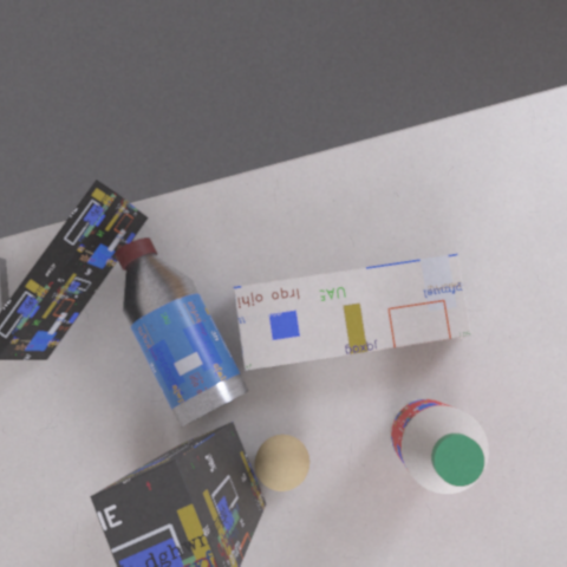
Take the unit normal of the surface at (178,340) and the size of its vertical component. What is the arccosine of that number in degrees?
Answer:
8
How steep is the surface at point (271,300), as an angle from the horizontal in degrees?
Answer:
0
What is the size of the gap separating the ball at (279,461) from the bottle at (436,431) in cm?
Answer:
6.6
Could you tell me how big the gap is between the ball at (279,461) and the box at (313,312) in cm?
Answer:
5.3
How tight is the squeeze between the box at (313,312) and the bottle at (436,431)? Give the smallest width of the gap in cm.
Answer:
4.3
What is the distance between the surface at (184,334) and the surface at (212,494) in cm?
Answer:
15.0
